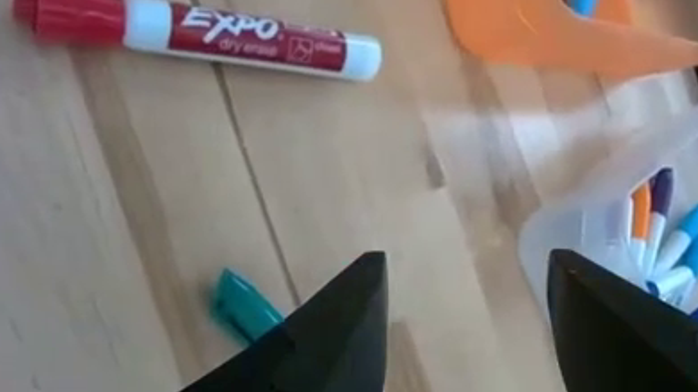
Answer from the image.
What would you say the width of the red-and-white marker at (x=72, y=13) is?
0.6in

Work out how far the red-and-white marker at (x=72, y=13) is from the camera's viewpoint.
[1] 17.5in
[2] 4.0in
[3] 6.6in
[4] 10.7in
[3] 6.6in

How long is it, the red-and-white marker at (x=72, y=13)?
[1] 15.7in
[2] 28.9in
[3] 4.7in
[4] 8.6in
[3] 4.7in

